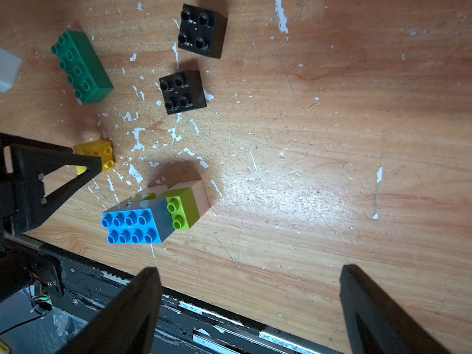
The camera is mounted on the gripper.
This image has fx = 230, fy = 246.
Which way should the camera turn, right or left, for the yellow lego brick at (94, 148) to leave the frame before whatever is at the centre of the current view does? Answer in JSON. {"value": "right"}
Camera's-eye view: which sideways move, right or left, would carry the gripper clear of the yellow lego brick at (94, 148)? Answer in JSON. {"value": "right"}
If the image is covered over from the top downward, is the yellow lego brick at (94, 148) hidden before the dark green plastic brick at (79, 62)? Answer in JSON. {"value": "no"}
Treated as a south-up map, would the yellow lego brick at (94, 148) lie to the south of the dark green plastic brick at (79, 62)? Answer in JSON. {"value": "no"}
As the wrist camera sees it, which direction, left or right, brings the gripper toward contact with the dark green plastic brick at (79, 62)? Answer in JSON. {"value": "left"}
